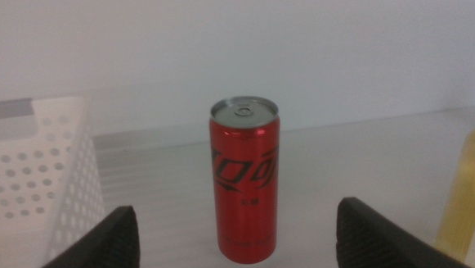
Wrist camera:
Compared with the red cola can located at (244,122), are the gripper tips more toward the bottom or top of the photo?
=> bottom
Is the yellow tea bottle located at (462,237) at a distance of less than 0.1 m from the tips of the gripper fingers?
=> nope
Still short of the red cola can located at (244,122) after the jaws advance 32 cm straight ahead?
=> nope
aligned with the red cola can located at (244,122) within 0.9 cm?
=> nope
